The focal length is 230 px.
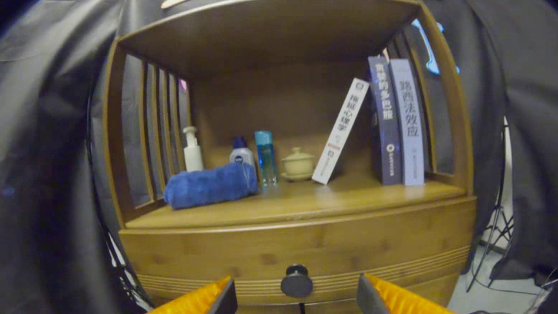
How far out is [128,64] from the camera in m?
0.627

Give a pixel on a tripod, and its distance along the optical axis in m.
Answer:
[496, 233], 0.763 m

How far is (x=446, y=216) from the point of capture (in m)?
0.252

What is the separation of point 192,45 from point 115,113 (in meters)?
0.233

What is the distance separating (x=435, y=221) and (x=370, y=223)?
9.9 centimetres

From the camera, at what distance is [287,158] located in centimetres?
53.8

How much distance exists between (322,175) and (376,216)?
21.4cm

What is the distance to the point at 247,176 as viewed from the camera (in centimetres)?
42.1

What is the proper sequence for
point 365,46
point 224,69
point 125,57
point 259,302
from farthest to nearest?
point 224,69
point 365,46
point 125,57
point 259,302

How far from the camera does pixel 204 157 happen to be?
0.641m

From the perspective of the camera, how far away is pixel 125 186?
324mm

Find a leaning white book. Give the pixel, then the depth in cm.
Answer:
(340, 132), 45.0 cm

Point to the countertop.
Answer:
[335,201]

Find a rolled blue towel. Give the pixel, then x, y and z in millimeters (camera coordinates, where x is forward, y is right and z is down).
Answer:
(211, 185), at (391, -116, 53)

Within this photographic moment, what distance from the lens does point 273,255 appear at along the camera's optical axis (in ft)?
0.884

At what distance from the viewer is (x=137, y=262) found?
0.283 metres

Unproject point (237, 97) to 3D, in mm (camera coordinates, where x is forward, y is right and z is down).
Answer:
(635, -116, -192)

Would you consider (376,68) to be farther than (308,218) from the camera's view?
Yes

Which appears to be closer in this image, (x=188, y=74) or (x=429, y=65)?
(x=188, y=74)

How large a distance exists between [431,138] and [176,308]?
1.461 feet

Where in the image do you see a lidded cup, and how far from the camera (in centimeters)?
(298, 164), 52.8 centimeters

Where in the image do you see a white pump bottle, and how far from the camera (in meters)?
(193, 150), 0.552 meters

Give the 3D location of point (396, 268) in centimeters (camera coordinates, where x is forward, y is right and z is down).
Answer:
(25.7, 16.1, 17.1)
